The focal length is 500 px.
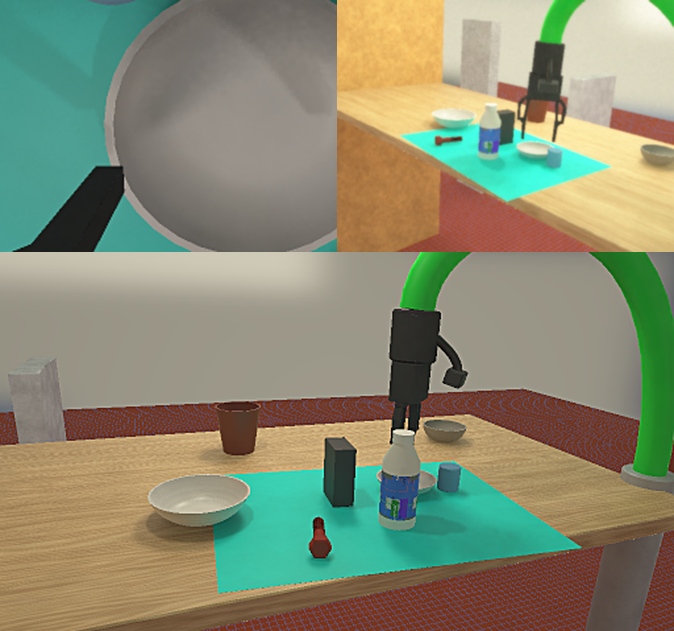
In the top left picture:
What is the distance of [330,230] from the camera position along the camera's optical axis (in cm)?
17.8

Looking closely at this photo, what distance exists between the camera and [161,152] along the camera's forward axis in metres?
0.190

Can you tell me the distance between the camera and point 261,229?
0.624 feet

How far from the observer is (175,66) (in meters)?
0.180

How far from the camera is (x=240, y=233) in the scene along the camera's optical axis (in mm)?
190

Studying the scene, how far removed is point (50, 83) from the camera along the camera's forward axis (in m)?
0.195

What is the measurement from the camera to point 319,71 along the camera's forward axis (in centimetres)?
17.6

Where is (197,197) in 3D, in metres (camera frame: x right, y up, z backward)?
(0.011, -0.028, -0.194)

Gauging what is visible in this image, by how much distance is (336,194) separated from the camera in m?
0.182

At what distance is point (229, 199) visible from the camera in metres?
0.195
